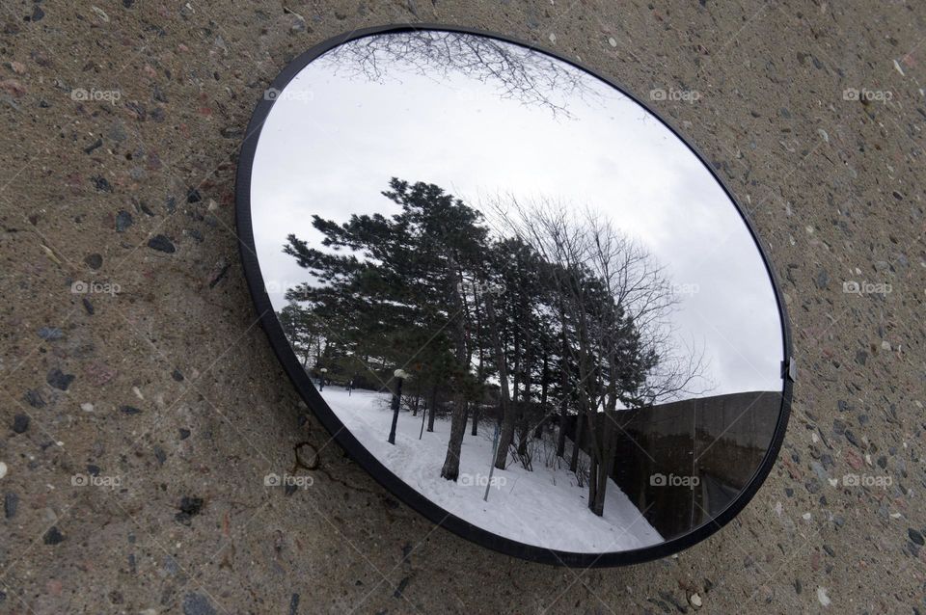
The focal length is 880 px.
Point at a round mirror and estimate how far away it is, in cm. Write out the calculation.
Position in the image: (511, 296)
Edges: (280, 76), (743, 504)
Size in the image = √((743 − 280)² + (504 − 76)²) = 631 px
Real size ≈ 67.9 cm
Depth = focal length × real size / size in the image = 880 × 67.9 / 631 = 94.7 cm
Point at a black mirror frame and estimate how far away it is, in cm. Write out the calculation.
Position in the image: (363, 452)
Edges: (243, 144), (710, 533)
Size in the image = √((710 − 243)² + (533 − 144)²) = 608 px
Real size ≈ 58.5 cm
Depth = focal length × real size / size in the image = 880 × 58.5 / 608 = 84.7 cm
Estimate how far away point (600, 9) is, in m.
1.335
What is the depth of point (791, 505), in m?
1.185
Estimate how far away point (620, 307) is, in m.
1.013
